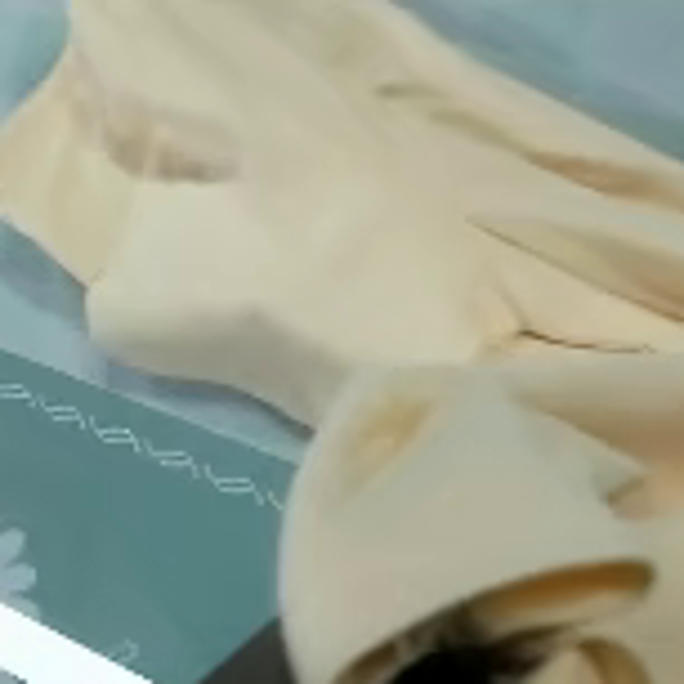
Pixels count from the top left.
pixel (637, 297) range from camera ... 35 cm
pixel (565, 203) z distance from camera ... 36 cm
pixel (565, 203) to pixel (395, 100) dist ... 8 cm
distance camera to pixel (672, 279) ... 34 cm
